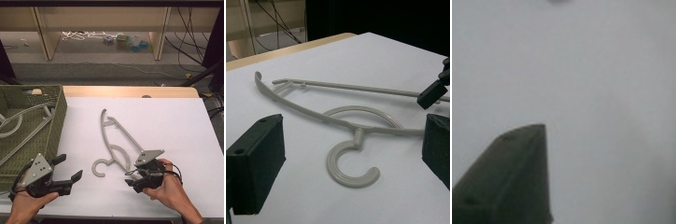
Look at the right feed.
Q1. Compute the norm of the vector from point 569,92 to point 668,75.
Options: 12cm | 4cm | 6cm
A1. 4cm

Q2. How far back from the lens is point 569,92?
Options: 16cm | 8cm | 4cm
A2. 16cm

Q3. Please tell me the depth of point 596,23 as seen from the camera.
Options: 36cm | 17cm
A3. 17cm

Q4. Please report the distance between the lens and point 654,96.
Options: 8cm | 15cm
A4. 15cm

Q5. Along the viewing direction, how far away is point 668,75?
Options: 15cm | 10cm | 24cm | 39cm
A5. 15cm

